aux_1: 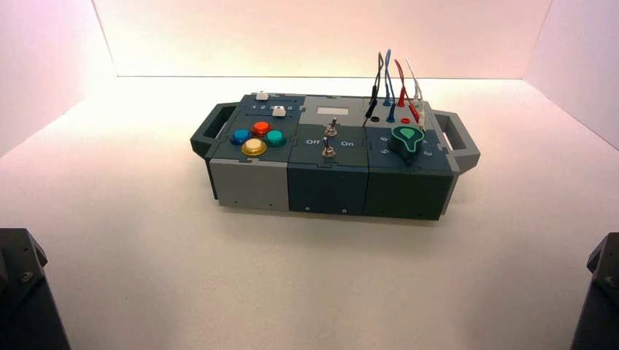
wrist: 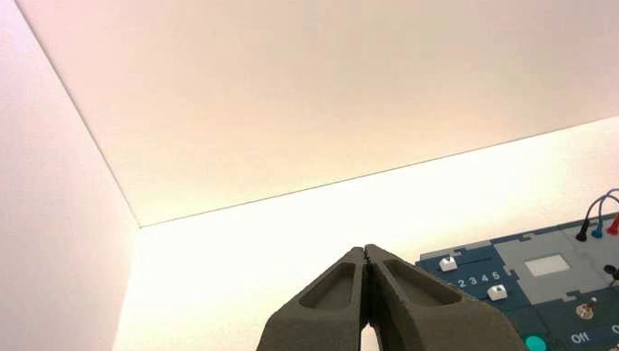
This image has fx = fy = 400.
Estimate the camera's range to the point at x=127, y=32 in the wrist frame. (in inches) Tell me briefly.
Roughly 24.2 inches.

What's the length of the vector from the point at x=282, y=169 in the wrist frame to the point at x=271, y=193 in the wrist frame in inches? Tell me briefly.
roughly 2.4 inches

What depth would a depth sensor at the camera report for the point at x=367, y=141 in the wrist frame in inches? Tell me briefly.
It's roughly 31.0 inches from the lens.

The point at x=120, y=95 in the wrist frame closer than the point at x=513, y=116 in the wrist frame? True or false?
True

